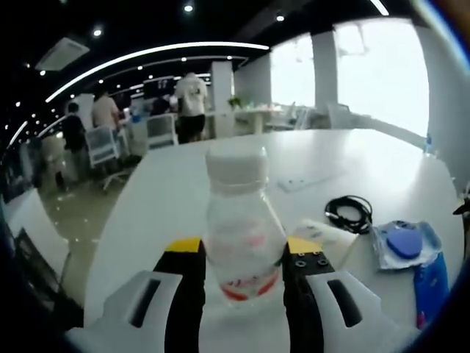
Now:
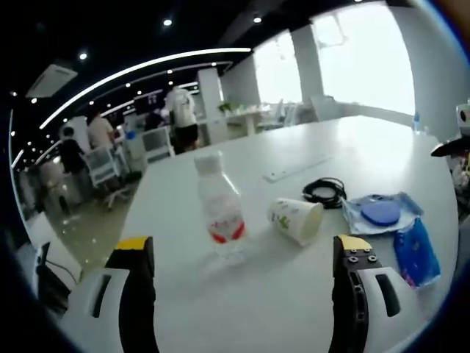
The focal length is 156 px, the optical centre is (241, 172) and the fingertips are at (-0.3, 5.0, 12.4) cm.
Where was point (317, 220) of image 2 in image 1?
[345, 250]
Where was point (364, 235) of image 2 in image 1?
[392, 270]
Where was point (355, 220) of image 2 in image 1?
[383, 251]
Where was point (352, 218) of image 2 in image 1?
[381, 249]
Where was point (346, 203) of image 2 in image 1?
[374, 229]
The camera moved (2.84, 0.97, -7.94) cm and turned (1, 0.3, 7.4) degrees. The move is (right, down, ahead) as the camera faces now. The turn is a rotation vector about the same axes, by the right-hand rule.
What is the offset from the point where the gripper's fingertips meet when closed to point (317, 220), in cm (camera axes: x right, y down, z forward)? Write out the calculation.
Match in image 1: (345, 250)
Lens distortion: too large to triangulate
Depth by eye ~ 22.8 cm
Right of the camera ~ 12.6 cm
Down from the camera ~ 8.1 cm
From the fingertips = (right, down, depth) - fingertips = (12.6, 8.1, 22.8) - (-0.3, 5.0, 12.4) = (12.9, 3.1, 10.4) cm
Between the fingers? no
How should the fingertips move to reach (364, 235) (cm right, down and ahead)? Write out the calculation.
Match in image 1: (392, 270)
Lens distortion: too large to triangulate
Depth by eye ~ 19.3 cm
Right of the camera ~ 21.6 cm
Down from the camera ~ 11.1 cm
From the fingertips = (right, down, depth) - fingertips = (21.6, 11.1, 19.3) - (-0.3, 5.0, 12.4) = (21.9, 6.1, 6.9) cm
Between the fingers? no
